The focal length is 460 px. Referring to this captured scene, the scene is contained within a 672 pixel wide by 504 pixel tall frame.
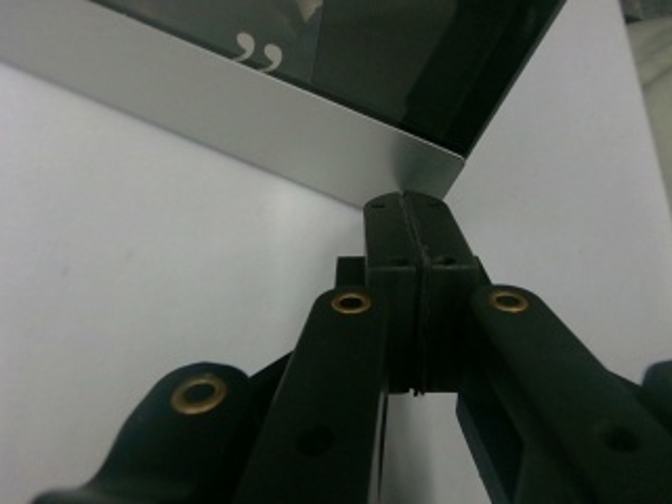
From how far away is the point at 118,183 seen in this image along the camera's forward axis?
114mm

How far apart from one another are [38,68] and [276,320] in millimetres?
88

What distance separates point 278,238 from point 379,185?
0.098 ft

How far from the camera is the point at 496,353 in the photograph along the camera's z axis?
0.06 metres

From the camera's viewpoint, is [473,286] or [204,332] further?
[204,332]

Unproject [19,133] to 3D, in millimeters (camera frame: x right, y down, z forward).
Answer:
(-76, -29, 116)

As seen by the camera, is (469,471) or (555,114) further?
(555,114)

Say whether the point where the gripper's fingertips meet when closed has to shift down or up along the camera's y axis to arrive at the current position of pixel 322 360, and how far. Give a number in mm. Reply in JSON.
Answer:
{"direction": "down", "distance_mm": 19}

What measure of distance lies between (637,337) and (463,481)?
0.193ft

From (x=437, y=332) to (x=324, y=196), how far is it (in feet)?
0.15

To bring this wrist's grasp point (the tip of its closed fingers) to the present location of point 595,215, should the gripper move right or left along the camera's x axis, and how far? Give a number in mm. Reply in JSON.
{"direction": "right", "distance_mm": 59}

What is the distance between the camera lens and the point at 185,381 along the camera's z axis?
6.2 cm

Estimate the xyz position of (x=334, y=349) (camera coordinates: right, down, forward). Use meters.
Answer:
(0.000, 0.014, 0.064)

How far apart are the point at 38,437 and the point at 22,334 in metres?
0.02

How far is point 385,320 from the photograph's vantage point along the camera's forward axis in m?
0.07

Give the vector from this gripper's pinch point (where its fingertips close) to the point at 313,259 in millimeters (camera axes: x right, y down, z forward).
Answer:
(-18, 6, 5)

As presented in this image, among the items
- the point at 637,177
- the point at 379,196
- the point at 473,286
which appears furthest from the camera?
the point at 637,177

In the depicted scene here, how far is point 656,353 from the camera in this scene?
111 millimetres

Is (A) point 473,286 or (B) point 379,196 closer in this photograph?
(A) point 473,286

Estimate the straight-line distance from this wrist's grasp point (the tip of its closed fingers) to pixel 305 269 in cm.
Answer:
2.3

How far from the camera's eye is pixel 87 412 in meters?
0.10

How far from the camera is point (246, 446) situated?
0.185ft

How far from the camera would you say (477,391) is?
2.92 inches

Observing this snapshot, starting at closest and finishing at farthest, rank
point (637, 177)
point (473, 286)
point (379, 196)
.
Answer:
point (473, 286) → point (379, 196) → point (637, 177)

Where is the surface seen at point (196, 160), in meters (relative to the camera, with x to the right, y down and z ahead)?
(-0.035, -0.023, 0.118)

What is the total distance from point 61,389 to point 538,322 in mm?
96

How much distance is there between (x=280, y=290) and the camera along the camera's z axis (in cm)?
10.9
